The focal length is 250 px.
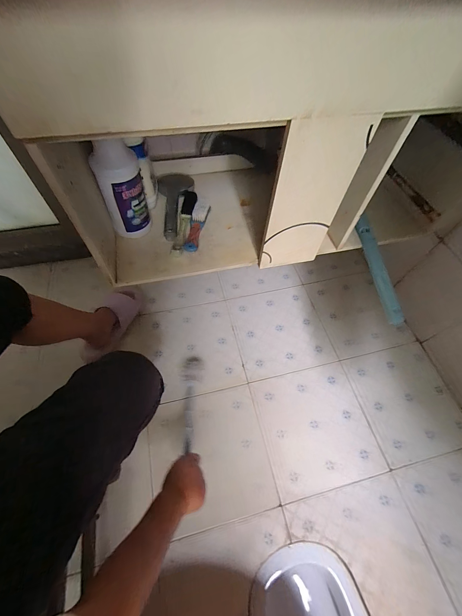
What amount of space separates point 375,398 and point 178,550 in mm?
636

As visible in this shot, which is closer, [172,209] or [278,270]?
[172,209]

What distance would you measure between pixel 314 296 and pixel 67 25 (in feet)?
2.851

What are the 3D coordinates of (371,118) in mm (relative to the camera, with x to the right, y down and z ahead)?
(187, -253, 338)

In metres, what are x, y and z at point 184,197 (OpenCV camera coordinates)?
(-0.119, -0.282, 0.641)

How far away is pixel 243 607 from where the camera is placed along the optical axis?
51.6cm

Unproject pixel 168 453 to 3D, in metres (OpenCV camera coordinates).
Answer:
(-0.167, 0.385, 0.675)

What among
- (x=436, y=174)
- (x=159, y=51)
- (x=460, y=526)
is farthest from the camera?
(x=460, y=526)

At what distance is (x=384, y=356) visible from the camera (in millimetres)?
811

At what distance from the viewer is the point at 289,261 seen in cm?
56.5

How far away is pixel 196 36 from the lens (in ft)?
0.839

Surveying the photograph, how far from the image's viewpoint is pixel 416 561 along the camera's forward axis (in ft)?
1.924

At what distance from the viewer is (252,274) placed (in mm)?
970

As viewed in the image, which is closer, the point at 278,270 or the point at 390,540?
the point at 390,540

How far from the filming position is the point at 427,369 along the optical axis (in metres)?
0.795

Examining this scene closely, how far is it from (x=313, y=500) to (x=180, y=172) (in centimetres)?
92.8

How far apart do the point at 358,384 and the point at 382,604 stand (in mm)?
459

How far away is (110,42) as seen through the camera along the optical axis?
0.786ft

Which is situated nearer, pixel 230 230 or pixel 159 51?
pixel 159 51

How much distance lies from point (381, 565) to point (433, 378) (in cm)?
49.8

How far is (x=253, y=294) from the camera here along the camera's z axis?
92.8 cm

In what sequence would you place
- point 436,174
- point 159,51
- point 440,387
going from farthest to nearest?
point 440,387 → point 436,174 → point 159,51

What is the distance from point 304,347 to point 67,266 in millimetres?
901
